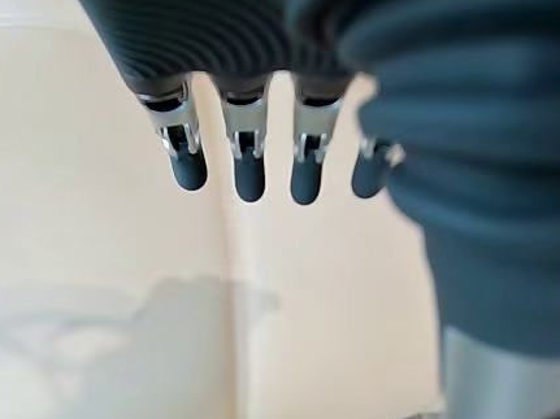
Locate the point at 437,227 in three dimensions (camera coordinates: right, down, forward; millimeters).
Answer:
(24, 3, 60)

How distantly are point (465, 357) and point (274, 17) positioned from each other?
6.5 centimetres

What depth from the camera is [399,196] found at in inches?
2.62

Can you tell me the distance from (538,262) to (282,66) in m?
0.06

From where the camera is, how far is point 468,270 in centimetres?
5.9

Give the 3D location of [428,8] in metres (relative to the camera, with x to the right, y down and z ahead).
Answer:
(0.017, -0.023, 0.049)

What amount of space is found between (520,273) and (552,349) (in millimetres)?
13

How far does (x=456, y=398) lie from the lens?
69mm

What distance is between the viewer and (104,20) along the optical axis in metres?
0.08

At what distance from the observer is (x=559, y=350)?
54 millimetres

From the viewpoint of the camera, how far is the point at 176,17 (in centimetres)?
7.6

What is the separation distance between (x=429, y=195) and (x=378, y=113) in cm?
1.5

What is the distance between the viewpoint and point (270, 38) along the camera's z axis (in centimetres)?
7.8

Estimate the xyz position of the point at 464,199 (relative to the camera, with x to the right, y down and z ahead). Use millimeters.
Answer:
(26, -1, 56)

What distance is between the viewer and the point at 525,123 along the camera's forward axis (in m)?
0.05

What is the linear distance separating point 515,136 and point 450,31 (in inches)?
0.57

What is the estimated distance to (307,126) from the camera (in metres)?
0.15
